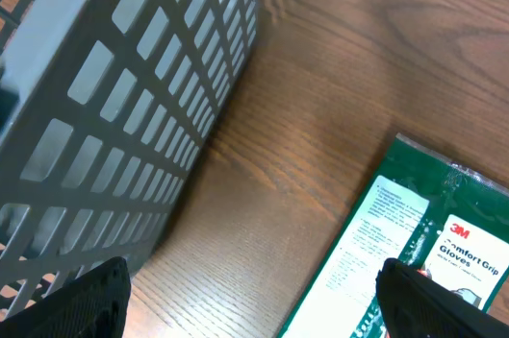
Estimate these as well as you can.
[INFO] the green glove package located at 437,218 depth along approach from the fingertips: 160 millimeters.
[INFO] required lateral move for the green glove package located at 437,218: Right.
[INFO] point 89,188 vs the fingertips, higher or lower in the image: Higher.
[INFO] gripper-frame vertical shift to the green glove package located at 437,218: 94 millimeters down.
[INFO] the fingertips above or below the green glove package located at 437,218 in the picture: Below.
